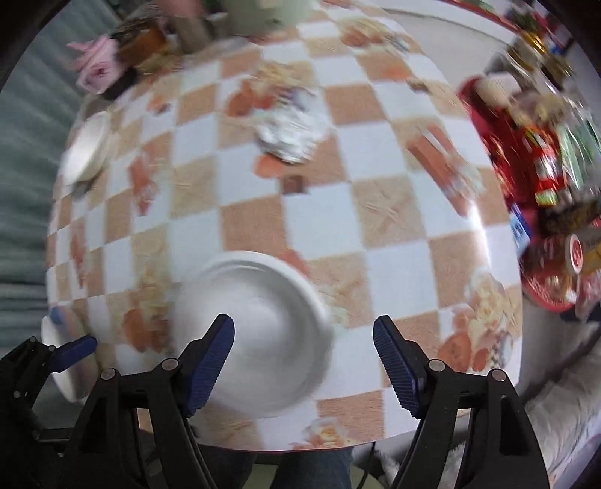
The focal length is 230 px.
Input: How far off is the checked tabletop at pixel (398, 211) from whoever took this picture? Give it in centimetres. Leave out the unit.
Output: 20.9
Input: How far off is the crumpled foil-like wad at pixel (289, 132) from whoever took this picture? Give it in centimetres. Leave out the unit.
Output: 23.0
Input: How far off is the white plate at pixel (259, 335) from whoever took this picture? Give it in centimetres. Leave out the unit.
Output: 20.0
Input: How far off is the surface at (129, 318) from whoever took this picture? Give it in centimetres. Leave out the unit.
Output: 20.7
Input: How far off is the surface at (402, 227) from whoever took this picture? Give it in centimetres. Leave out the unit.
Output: 20.6
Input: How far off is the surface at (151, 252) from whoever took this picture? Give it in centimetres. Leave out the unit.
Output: 21.6
